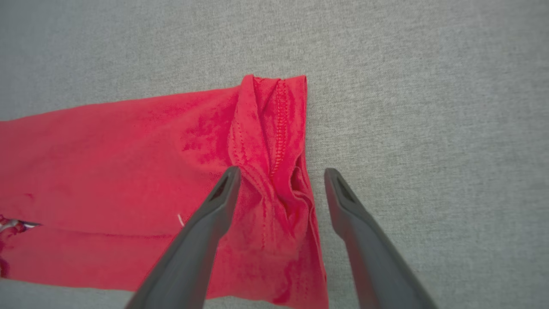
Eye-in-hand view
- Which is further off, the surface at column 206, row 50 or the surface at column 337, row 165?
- The surface at column 206, row 50.
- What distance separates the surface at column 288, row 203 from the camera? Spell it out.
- One hundred twenty-four millimetres.
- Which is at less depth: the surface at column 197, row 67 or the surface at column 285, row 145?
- The surface at column 285, row 145.
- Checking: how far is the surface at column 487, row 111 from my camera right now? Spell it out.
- One hundred eleven millimetres.
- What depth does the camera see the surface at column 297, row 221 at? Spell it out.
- One hundred twenty millimetres.
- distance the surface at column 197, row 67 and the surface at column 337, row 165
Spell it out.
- One hundred nineteen millimetres.
